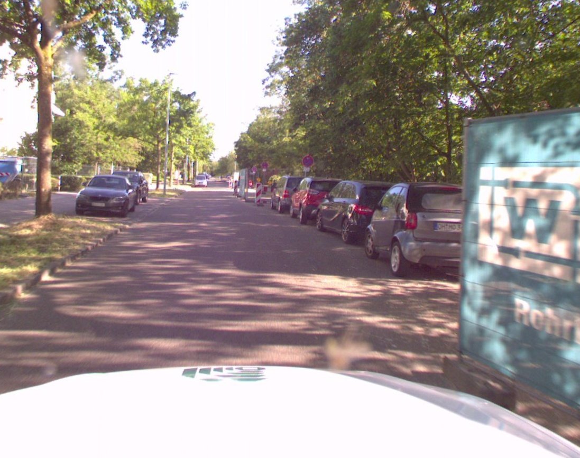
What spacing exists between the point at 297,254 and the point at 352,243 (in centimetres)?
272

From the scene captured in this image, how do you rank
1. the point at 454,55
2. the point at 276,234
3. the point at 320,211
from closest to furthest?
1. the point at 276,234
2. the point at 320,211
3. the point at 454,55

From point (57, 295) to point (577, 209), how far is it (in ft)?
18.7

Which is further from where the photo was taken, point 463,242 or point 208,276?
point 208,276

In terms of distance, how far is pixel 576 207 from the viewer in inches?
133

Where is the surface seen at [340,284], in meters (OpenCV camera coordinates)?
(0.65, 0.77, 7.64)

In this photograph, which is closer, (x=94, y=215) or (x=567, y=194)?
(x=567, y=194)

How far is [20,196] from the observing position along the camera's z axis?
23.4 meters

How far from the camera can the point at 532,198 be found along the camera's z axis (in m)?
3.67

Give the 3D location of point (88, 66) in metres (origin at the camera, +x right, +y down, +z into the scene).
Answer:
(-6.54, -5.13, 15.33)

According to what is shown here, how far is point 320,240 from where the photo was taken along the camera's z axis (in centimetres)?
1287

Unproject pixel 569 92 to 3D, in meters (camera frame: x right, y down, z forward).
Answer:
(4.94, -2.48, 9.90)

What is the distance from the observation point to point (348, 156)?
27.1 m

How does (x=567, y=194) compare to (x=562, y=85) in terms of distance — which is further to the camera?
(x=562, y=85)

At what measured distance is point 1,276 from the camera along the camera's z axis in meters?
6.79

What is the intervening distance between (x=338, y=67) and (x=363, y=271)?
445 inches

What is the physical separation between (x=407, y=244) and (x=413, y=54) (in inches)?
544

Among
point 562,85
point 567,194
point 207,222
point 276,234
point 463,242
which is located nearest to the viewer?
point 567,194

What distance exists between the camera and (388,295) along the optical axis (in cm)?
719

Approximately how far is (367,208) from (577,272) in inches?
349

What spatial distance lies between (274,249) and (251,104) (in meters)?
35.9

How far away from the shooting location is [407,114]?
1779cm

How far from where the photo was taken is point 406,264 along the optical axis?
8.52 meters
